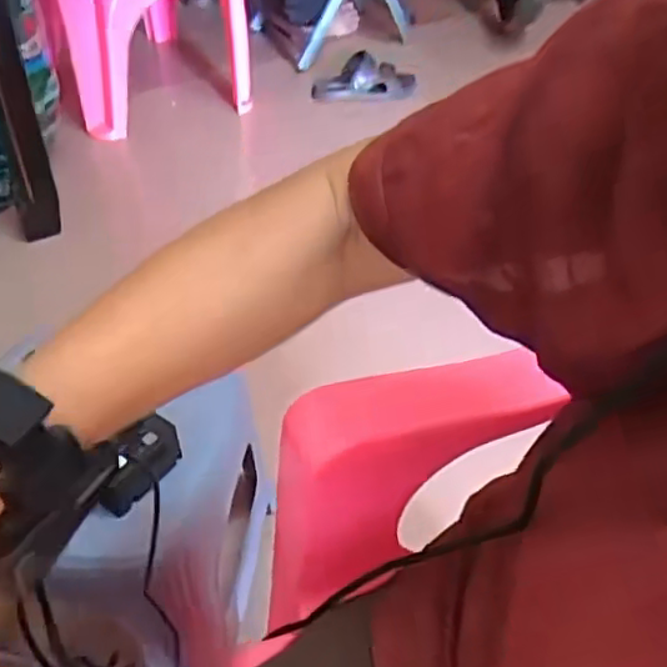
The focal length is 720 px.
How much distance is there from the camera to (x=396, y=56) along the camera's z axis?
6.017 feet

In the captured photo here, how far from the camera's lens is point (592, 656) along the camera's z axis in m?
0.290

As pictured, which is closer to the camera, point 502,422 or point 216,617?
point 502,422

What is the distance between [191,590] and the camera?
716mm

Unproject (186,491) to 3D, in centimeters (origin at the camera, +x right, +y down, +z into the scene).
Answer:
(-14.5, 15.6, 72.6)

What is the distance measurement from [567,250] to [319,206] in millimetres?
126

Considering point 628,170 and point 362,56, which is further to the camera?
point 362,56

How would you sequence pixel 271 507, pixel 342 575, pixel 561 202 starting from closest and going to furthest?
pixel 561 202 → pixel 342 575 → pixel 271 507

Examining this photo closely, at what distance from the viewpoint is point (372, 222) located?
32.9cm

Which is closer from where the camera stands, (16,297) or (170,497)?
(170,497)

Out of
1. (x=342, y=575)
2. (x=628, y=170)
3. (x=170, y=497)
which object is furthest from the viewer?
(x=170, y=497)

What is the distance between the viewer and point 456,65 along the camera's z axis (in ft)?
6.050

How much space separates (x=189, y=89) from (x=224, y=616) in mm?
1296

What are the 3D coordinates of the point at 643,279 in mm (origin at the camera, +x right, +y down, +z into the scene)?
(109, -19, 253)

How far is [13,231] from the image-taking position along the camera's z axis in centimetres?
140.8

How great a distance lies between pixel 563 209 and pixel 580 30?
0.067 m

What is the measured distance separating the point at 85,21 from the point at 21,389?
1.354 m

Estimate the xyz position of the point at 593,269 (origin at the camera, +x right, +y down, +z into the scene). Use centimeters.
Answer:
(9.6, -2.4, 26.6)

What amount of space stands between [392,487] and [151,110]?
1.366 metres

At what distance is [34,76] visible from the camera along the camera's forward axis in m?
1.270

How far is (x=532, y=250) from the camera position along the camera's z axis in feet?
0.924

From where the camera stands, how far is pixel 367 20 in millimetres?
1990

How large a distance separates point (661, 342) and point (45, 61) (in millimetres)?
1276
